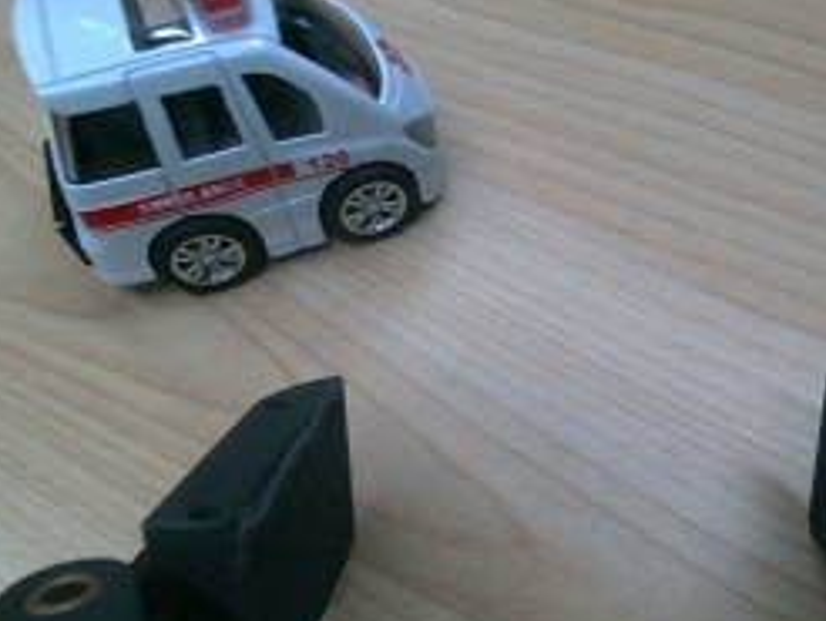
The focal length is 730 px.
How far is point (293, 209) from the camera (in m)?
0.12
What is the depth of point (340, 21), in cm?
11.8
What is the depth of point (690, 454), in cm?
11.2
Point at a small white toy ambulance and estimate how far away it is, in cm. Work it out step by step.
Position in the image: (240, 146)
Edges: (49, 154), (419, 71)
Span in pixels = √((419 - 49)² + (154 - 71)²) = 379 px
Real span ≈ 5.8 cm
Distance = focal length × real span / span in pixels = 730 × 5.8 / 379 = 11.2 cm
